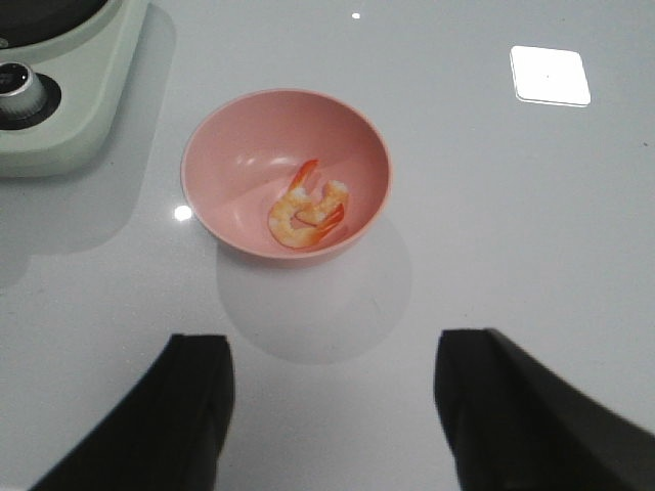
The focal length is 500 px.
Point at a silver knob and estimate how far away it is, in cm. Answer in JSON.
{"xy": [24, 96], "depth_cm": 31.7}
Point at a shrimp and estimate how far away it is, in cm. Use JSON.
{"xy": [297, 199], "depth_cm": 35.5}
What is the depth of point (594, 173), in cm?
40.7
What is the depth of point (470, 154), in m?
0.410
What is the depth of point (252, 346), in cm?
32.2
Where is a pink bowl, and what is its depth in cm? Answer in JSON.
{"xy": [244, 155], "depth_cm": 36.3}
